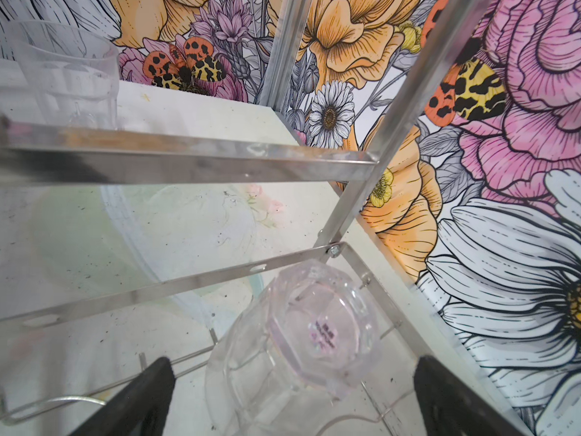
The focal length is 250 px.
(1) Which way should you move, and how far in each direction, so you point directly at the dish rack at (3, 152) in meters? Answer in JSON. Positive means right and down.
Solution: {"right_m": -0.070, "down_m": -0.076}
(2) Camera-to-dish rack range in meters? Answer in JSON.
Solution: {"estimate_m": 0.060}
